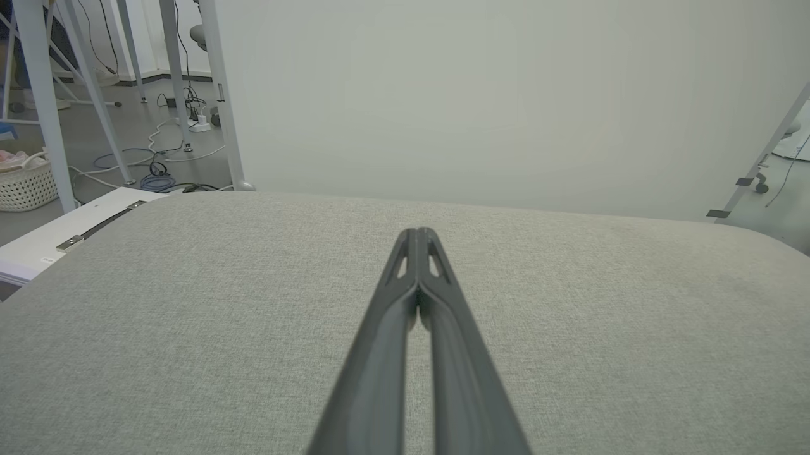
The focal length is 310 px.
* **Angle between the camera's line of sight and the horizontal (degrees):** 35
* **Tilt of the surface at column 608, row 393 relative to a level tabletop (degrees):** 0
